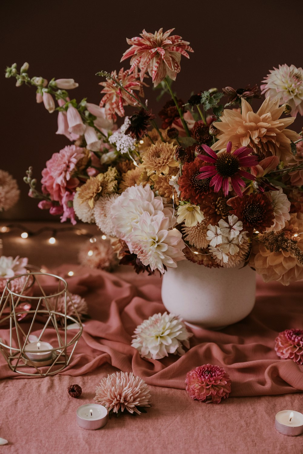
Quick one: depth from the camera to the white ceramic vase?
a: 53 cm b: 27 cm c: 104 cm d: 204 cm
c
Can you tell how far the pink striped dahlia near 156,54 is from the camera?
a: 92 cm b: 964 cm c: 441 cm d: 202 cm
a
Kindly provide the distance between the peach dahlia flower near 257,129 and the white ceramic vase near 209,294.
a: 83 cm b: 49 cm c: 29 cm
c
